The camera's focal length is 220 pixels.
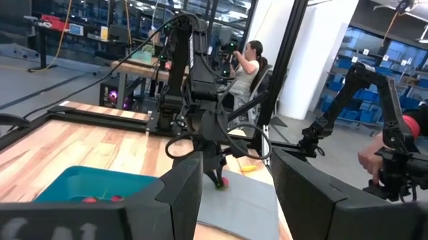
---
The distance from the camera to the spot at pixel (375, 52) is 4.86 metres.
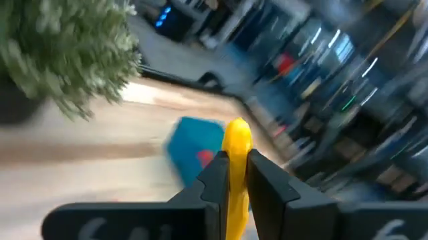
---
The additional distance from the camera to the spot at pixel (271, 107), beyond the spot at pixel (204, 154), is 3.70 metres.
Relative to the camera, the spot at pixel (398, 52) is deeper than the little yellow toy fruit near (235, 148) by 2.96 metres.
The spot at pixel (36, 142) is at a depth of 0.25 metres.
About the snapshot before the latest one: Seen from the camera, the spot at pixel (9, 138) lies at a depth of 0.54 metres.
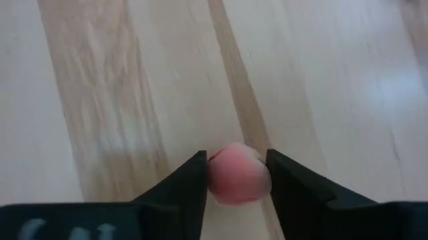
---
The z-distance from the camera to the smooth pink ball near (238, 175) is 0.09 metres.
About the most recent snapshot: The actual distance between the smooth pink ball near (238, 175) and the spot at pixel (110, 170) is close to 0.07 metres.
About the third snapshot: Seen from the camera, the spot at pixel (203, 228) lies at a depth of 0.12 metres.
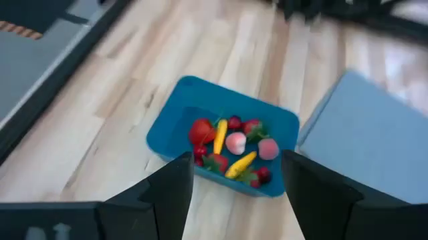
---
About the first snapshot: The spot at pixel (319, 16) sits 4.19 metres from the camera.
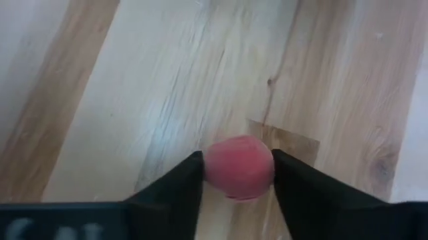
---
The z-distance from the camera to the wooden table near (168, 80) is 0.12 metres.
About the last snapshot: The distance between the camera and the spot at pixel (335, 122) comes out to 0.12 metres.
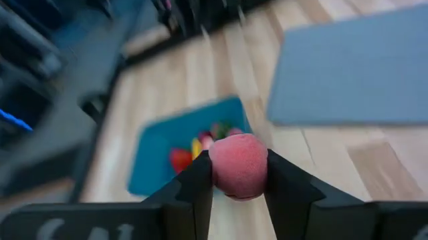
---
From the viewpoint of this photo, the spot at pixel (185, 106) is 0.47 metres away.
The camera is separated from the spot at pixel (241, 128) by 0.34 metres.
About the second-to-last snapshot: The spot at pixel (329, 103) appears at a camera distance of 0.12 metres.
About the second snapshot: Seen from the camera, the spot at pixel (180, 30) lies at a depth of 3.43 metres.
